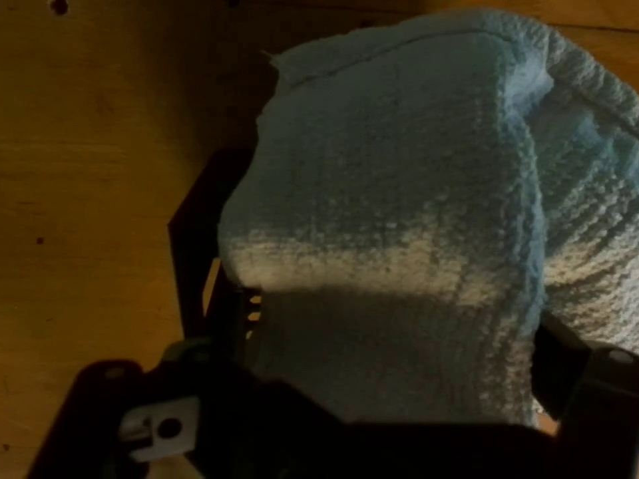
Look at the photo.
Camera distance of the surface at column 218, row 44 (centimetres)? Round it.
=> 25 cm or so.
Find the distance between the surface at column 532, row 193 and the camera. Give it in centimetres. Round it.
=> Somewhere near 12 cm.
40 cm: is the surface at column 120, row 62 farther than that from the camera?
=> no
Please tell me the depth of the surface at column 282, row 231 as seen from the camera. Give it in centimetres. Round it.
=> 13 cm, roughly.
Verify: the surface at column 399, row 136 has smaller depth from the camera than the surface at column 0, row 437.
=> yes
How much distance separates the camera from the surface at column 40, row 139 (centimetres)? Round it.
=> I'd say 26 cm.
